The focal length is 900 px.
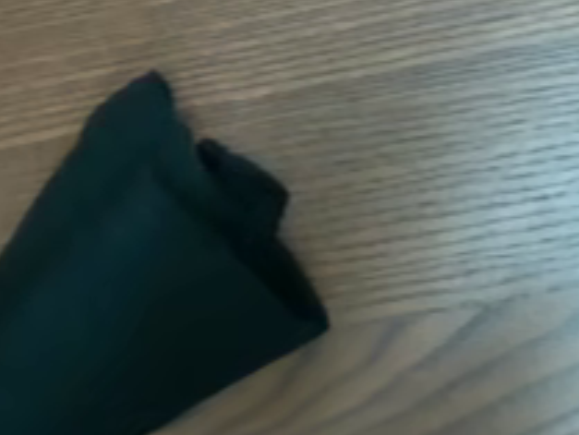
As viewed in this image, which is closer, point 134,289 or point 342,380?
point 134,289

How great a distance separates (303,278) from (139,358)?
0.203 ft

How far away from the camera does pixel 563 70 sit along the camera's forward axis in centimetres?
31.6

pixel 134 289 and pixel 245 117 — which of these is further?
pixel 245 117

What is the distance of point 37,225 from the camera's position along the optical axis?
320mm

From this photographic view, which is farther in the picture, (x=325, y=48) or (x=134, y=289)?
(x=325, y=48)

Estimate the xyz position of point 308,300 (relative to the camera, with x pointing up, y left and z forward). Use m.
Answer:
(-0.029, -0.008, 0.315)

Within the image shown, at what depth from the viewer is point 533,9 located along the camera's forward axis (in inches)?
12.57

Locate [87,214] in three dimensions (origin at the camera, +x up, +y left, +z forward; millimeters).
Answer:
(1, 63, 301)

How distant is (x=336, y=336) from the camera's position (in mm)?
329

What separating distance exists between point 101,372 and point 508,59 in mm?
177

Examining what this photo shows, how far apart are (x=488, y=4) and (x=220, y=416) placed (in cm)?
18.0

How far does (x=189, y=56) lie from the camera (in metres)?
0.344

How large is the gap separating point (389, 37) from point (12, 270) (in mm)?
154

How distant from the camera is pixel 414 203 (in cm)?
32.5

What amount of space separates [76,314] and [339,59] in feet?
0.421

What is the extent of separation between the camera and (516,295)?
317mm

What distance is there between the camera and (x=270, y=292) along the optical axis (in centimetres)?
29.9

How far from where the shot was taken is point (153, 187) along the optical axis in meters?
0.288

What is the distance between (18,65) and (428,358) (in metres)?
0.189

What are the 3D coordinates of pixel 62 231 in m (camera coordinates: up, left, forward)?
(-0.005, 0.073, 0.307)
